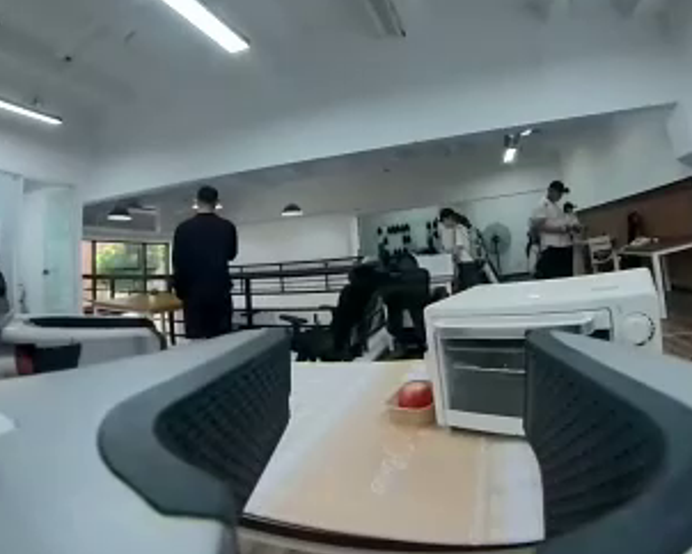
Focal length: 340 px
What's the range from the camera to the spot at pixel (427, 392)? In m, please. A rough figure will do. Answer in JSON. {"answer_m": 0.8}
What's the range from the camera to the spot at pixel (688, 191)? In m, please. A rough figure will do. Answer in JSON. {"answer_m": 2.6}
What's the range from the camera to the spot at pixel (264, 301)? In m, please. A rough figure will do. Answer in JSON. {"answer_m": 4.4}
